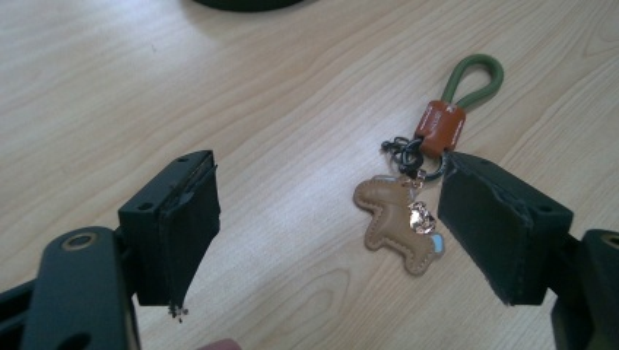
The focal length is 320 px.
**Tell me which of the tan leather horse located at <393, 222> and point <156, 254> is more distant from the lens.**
the tan leather horse located at <393, 222>

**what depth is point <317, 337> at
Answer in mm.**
151 millimetres

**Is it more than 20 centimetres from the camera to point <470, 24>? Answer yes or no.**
yes

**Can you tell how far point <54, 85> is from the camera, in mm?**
216 millimetres

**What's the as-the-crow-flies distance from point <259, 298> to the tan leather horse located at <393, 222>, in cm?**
8.1 centimetres

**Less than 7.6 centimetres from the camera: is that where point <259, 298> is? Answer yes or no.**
no

